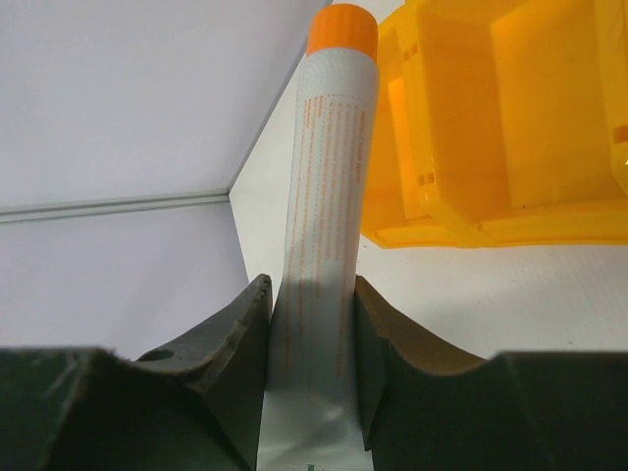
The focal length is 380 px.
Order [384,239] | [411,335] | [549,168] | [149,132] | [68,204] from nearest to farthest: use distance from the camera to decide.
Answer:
[411,335] < [549,168] < [384,239] < [149,132] < [68,204]

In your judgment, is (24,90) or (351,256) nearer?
(351,256)

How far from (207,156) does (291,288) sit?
0.74m

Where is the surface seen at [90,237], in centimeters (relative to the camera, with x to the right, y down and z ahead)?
(-50.7, -0.1, 85.5)

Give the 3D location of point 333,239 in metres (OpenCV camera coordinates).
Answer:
(0.006, 0.001, 0.122)

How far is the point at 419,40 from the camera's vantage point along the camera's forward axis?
25.2 centimetres

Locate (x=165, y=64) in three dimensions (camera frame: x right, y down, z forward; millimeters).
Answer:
(-210, -243, 530)

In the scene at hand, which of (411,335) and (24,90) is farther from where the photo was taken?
(24,90)

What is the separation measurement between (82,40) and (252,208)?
1.381 ft

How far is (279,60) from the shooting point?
1.905 ft

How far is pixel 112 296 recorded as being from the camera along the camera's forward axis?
2.749 feet

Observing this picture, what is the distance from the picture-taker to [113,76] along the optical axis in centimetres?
52.5

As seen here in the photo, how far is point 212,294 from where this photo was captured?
3.064 feet

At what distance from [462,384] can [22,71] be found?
0.63 meters

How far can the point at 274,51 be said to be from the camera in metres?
0.56

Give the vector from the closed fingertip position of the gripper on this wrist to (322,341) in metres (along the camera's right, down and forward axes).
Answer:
(0.004, 0.013, -0.035)

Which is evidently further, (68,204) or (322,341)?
(68,204)

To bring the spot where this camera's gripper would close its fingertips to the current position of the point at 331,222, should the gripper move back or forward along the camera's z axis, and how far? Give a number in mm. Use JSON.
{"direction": "back", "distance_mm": 27}

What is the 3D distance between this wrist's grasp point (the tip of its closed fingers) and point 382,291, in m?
0.32

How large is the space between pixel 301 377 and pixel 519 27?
0.28 metres

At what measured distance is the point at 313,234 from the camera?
0.401ft

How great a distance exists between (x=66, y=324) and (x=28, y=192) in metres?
0.28

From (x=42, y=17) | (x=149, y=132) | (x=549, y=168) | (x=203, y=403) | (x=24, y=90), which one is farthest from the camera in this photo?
(x=149, y=132)

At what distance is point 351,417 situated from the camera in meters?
0.11

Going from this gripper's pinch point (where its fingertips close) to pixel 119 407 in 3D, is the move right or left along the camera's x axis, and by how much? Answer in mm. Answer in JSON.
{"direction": "left", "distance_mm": 18}

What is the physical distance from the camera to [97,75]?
1.701 ft

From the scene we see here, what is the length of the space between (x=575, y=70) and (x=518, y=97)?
0.128 ft
